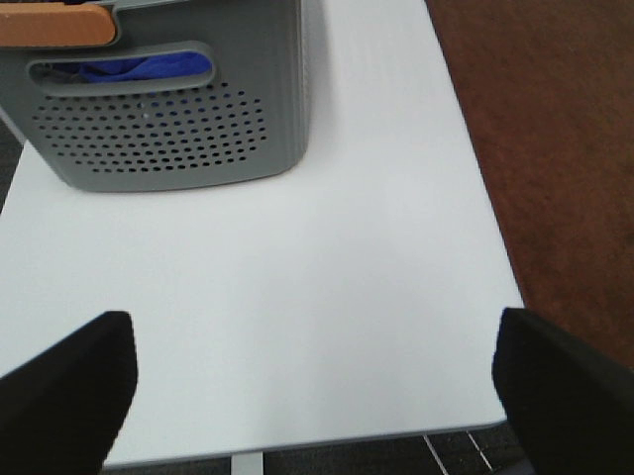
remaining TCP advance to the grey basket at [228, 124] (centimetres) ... 27.8
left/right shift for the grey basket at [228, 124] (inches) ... 2.5 to the left
